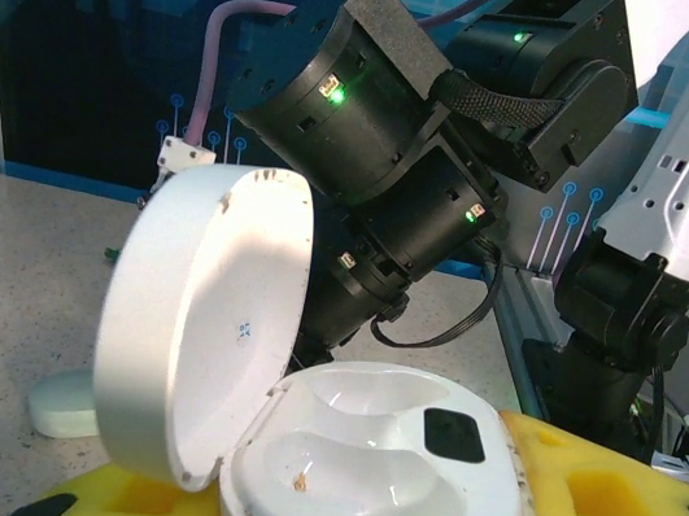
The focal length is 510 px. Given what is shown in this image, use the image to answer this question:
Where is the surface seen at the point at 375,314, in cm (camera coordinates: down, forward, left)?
(2.7, 24.3, -1.5)

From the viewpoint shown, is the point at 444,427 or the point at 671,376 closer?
the point at 444,427

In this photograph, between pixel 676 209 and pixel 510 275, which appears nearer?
pixel 676 209

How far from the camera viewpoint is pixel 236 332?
7.9cm

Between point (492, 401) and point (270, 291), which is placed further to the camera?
point (492, 401)

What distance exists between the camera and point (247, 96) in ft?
0.59

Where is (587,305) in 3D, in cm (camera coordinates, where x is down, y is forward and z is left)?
(3.4, 35.7, -17.7)

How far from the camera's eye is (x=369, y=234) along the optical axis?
0.737ft

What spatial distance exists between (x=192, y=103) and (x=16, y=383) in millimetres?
446

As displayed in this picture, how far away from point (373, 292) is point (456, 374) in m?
0.24

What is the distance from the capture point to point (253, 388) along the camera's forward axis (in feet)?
0.27

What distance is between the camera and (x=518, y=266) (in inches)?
27.57

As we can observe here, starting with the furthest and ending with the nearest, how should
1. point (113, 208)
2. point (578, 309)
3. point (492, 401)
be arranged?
point (113, 208) > point (492, 401) > point (578, 309)

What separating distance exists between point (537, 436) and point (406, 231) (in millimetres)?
149

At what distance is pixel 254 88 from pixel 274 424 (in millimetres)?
142

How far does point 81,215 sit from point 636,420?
24.21 inches

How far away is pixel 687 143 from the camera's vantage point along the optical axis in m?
0.32

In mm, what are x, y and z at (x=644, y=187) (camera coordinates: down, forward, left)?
(-49, 339, -208)

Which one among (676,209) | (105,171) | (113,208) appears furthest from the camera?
(105,171)

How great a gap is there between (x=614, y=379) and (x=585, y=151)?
0.758ft

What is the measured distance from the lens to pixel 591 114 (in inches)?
7.93

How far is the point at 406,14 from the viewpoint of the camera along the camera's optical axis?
0.18 metres

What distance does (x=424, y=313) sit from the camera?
0.54 meters
